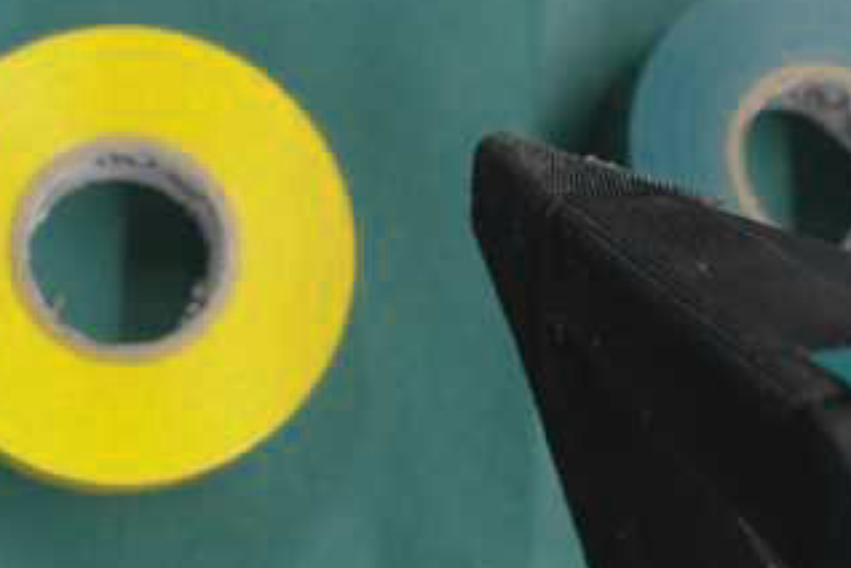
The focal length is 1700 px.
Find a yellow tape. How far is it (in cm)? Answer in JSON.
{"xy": [156, 108], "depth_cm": 27.8}
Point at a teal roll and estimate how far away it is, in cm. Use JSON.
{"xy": [828, 49], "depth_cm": 29.7}
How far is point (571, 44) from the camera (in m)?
0.311
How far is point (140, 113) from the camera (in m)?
0.277
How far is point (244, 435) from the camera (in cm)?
26.3
